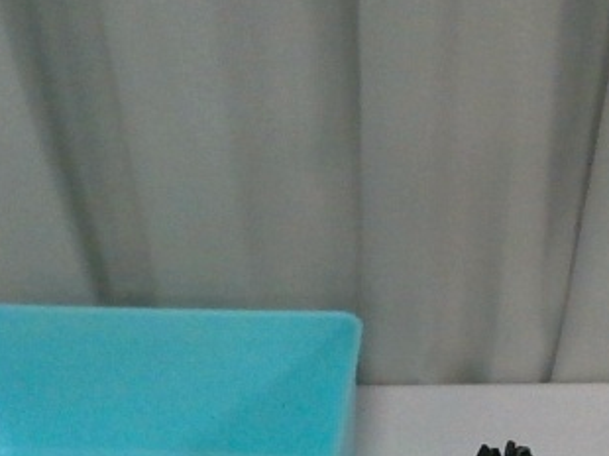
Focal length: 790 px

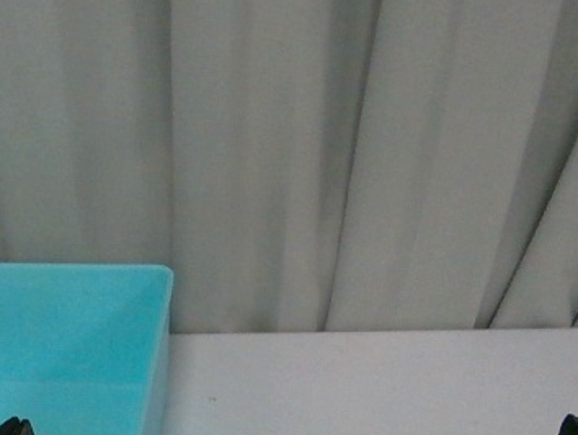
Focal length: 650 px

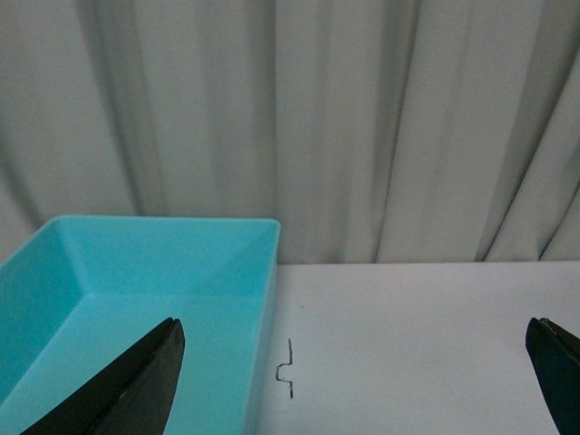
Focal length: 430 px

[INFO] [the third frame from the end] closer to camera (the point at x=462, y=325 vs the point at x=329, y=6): point at x=329, y=6
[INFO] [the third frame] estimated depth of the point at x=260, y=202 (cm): 51
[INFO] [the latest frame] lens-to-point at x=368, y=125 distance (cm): 45
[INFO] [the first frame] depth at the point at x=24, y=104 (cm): 43
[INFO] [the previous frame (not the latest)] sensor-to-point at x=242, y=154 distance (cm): 46
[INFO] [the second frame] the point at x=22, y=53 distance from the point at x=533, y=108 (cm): 34
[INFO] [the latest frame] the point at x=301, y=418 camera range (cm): 36
